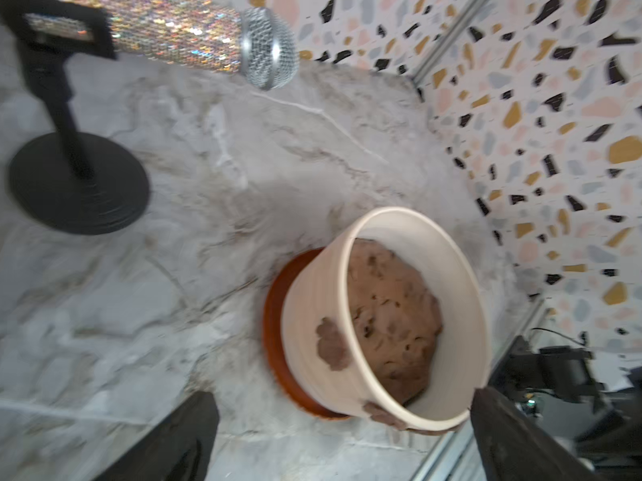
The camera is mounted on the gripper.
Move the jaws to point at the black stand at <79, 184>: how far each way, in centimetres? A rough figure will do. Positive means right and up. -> (-28, +2)
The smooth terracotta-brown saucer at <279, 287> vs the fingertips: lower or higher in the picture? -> higher
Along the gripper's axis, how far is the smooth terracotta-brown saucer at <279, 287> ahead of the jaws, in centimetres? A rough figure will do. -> 23
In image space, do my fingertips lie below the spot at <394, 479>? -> no
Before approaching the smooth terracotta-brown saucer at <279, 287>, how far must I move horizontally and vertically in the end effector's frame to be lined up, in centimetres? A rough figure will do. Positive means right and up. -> (-9, -11)
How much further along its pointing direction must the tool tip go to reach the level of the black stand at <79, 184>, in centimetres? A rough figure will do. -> 22
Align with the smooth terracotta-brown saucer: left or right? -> left
